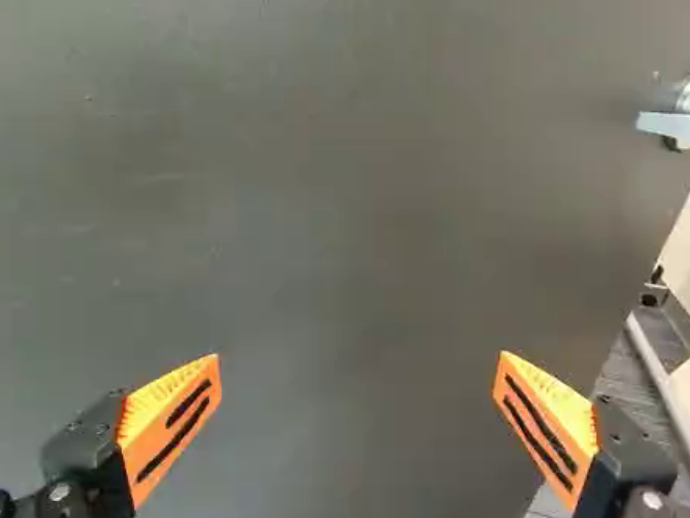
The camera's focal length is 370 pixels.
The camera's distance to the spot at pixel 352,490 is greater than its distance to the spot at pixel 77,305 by 23.6 cm.
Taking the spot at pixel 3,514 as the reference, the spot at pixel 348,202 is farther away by 19.7 cm.
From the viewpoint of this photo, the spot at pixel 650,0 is 32.1 cm away.
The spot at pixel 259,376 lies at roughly 33.6 cm from the camera.
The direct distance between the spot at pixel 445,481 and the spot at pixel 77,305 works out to 57.8 cm.
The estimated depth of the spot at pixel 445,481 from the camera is 58.0 cm.
